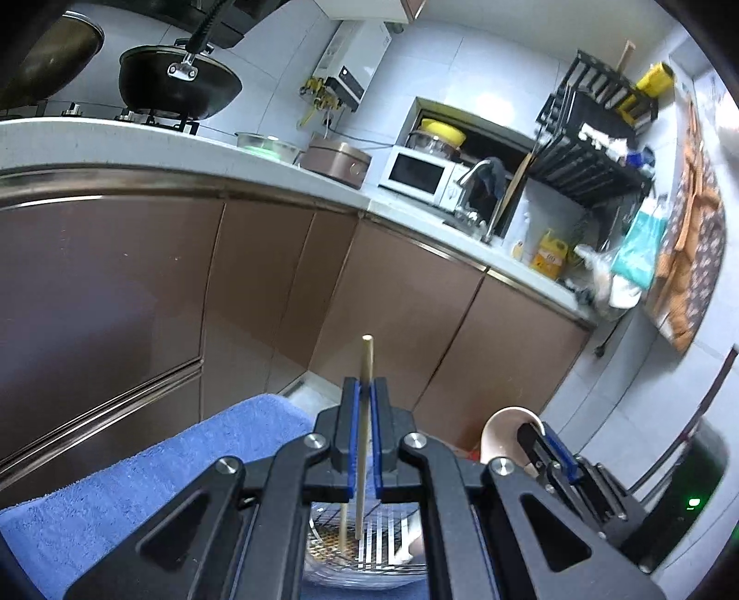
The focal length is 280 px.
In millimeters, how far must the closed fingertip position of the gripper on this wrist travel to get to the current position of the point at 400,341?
844

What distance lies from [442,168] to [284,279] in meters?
1.011

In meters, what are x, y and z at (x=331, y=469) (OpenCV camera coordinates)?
(-0.010, 0.045, 0.071)

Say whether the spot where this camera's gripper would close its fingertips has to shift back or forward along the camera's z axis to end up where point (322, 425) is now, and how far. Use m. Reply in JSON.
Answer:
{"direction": "back", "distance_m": 0.043}

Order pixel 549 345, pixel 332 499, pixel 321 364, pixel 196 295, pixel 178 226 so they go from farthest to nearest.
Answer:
pixel 321 364 > pixel 549 345 > pixel 196 295 > pixel 178 226 > pixel 332 499

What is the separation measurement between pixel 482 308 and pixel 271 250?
0.646 meters

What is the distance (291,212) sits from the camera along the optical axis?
1.778 ft

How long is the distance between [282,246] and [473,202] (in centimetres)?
100.2

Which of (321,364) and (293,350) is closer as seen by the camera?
(293,350)

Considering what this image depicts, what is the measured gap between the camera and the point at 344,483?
0.067 meters

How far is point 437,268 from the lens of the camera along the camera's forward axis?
86.5cm

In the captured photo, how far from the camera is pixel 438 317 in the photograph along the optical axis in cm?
89.9

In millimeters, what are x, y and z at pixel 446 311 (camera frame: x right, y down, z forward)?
(260, 1, 886)

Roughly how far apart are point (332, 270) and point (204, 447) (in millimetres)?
689

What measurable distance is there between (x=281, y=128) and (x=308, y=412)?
1.204 meters

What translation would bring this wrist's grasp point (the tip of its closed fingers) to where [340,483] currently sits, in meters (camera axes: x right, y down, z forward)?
(-0.007, 0.012, -0.064)

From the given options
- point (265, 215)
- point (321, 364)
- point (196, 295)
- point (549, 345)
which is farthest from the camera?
point (321, 364)

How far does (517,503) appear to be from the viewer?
5.0cm

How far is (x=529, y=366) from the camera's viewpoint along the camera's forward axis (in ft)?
2.721

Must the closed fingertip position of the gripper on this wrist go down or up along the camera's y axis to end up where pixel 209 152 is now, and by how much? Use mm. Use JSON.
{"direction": "up", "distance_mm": 239}

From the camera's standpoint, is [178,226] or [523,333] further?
[523,333]

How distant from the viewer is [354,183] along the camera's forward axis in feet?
3.904

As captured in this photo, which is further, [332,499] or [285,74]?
[285,74]

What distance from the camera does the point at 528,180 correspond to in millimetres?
1115

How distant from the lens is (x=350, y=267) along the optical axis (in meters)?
0.958

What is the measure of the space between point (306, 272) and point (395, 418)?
68.2cm

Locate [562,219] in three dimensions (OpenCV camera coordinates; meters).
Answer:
(0.966, -0.452, 1.092)
